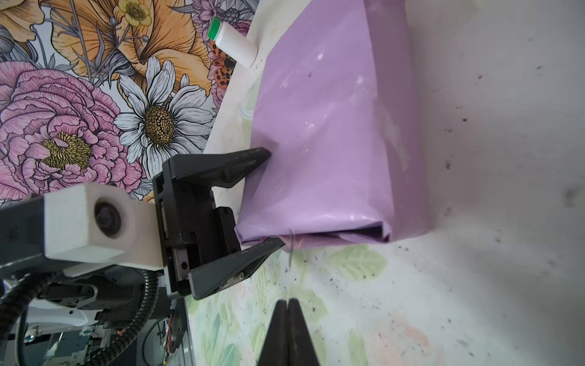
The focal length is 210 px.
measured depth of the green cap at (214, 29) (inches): 17.1
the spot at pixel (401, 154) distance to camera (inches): 4.1
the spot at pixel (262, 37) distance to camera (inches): 19.4
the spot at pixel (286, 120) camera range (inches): 6.4
